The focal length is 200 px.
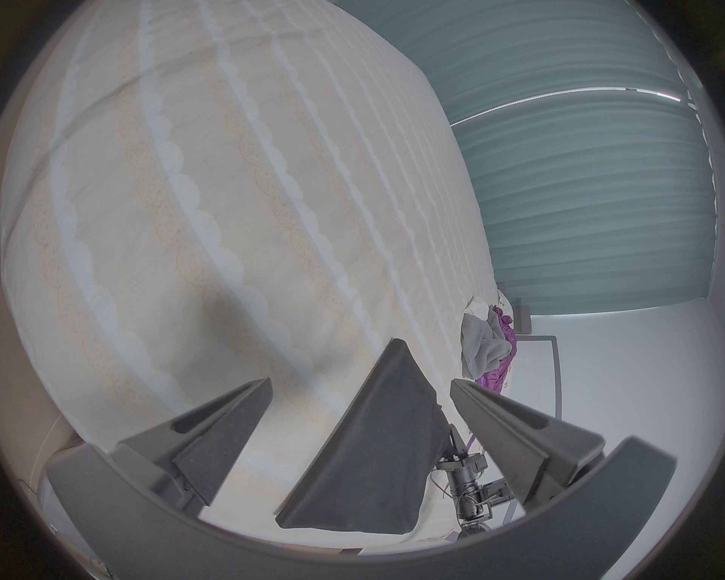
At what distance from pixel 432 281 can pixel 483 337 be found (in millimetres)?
266

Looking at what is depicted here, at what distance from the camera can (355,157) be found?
206mm

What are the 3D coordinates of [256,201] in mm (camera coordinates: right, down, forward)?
(-76, -65, 123)

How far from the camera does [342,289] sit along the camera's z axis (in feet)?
0.589

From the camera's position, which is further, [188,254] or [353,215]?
[353,215]

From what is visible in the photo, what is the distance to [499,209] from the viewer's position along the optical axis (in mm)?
1181

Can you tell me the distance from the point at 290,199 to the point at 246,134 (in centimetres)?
6.7

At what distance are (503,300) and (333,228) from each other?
1.453 meters

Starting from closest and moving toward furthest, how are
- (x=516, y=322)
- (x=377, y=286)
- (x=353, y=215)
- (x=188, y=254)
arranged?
(x=188, y=254)
(x=353, y=215)
(x=377, y=286)
(x=516, y=322)

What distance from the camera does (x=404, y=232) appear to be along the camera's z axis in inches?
10.65

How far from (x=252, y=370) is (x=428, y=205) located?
38.8cm

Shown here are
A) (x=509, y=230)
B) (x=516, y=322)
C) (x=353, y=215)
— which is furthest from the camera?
(x=516, y=322)

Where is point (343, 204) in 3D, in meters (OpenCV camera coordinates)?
(-0.019, -0.087, 0.187)

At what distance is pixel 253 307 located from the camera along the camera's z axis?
0.120 meters

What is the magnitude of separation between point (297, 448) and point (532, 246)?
175.2 centimetres

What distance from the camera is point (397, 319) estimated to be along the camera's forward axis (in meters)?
0.242

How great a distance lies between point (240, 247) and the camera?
0.115 m

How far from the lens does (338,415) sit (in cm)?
16.3

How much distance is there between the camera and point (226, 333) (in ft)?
0.347

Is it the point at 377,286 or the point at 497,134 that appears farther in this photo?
the point at 497,134

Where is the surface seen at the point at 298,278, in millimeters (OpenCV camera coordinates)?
(-49, -10, 147)

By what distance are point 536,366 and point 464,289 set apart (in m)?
1.216

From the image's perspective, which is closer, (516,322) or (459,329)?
(459,329)
